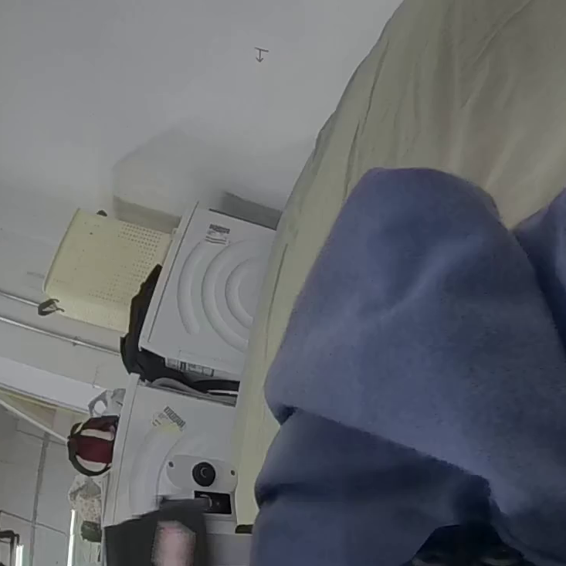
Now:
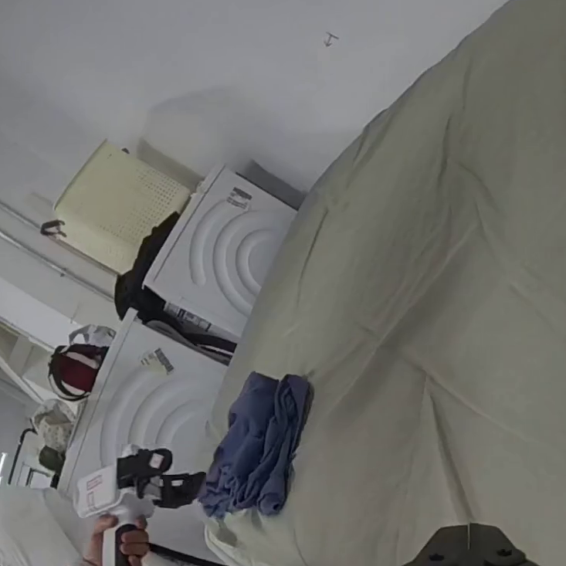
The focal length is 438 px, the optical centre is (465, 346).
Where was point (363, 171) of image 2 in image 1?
[309, 191]
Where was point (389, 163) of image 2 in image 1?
[322, 183]
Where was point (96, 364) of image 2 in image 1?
[110, 436]
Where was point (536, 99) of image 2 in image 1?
[417, 86]
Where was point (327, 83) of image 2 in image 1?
[271, 98]
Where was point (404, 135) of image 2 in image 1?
[334, 146]
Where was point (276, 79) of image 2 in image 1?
[221, 108]
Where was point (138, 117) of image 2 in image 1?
[104, 177]
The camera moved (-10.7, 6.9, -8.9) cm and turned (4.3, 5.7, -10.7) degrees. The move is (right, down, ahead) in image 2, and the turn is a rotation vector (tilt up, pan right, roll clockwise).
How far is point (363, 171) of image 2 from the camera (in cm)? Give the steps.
In image 1: (309, 191)
Lens distortion: too large to triangulate
Depth ~ 85.3 cm
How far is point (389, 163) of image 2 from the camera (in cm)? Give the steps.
In image 1: (322, 183)
Lens distortion: too large to triangulate
Depth ~ 71.9 cm
